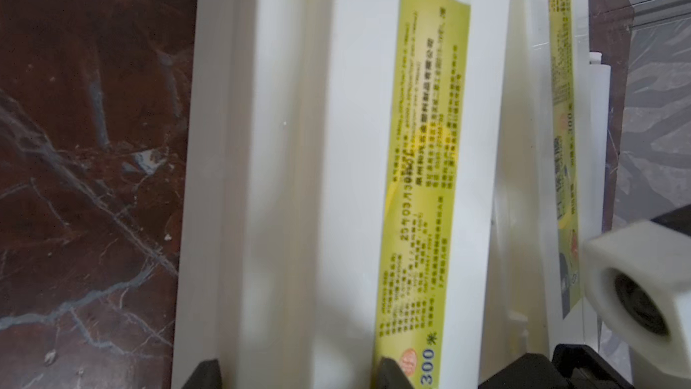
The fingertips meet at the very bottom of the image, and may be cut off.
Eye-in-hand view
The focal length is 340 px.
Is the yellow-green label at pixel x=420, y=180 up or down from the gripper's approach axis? up
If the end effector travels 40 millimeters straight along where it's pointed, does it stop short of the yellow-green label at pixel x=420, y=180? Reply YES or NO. NO
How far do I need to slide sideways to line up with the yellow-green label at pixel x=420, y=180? right: 3.5 centimeters
